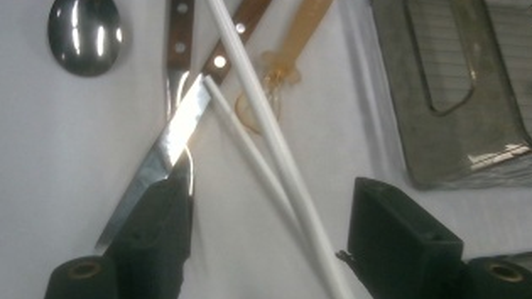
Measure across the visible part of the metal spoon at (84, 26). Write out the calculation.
Actual span ≈ 3.7 cm
Endpoints: (47, 34), (118, 20)
Span in pixels = √((118 - 47)² + (34 - 20)²) = 72 px
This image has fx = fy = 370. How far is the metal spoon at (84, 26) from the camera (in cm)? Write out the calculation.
Depth = focal length · actual span / span in pixels = 370 · 3.7 / 72 = 19.0 cm
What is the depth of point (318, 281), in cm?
19.6
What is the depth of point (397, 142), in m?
0.233
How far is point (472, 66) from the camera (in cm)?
17.7
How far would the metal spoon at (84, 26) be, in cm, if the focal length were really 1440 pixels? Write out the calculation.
Depth = focal length · actual span / span in pixels = 1440 · 3.7 / 72 = 74.0 cm
